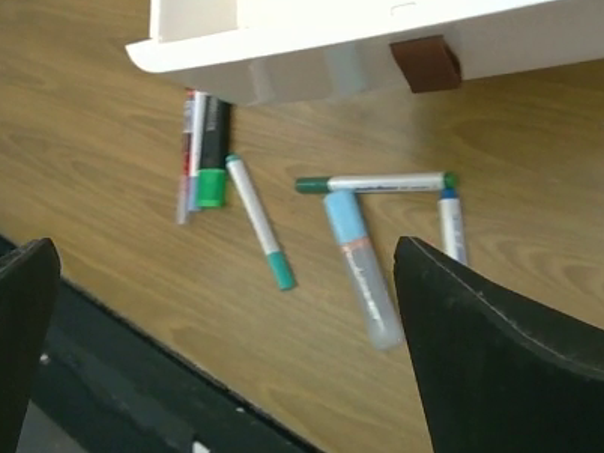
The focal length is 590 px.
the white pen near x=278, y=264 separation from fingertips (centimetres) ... 33
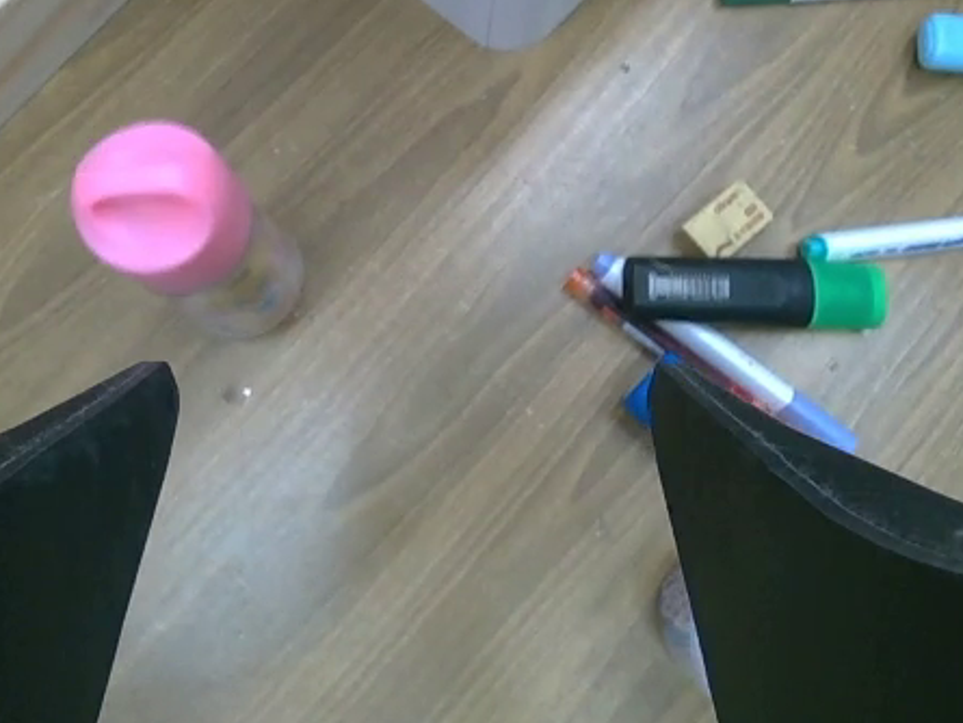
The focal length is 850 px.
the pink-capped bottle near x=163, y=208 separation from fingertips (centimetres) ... 10
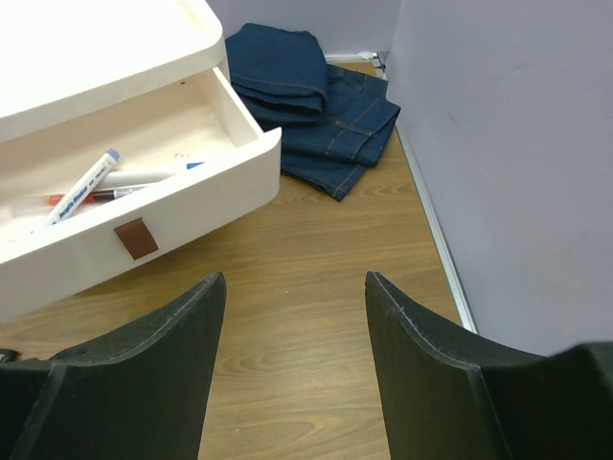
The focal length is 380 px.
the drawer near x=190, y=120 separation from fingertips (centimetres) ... 29
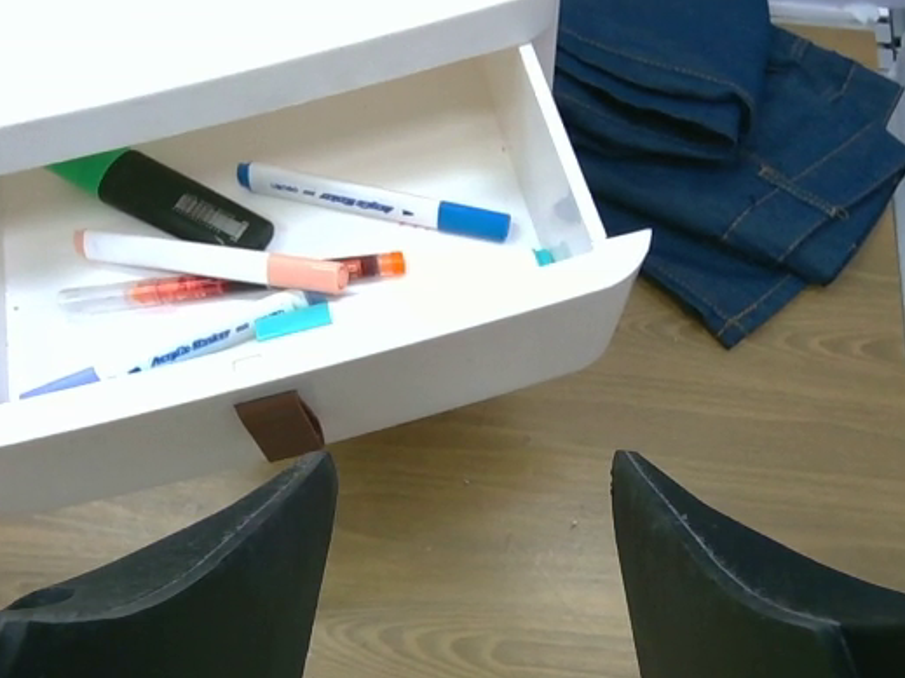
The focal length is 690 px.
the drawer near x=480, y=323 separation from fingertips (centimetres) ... 8
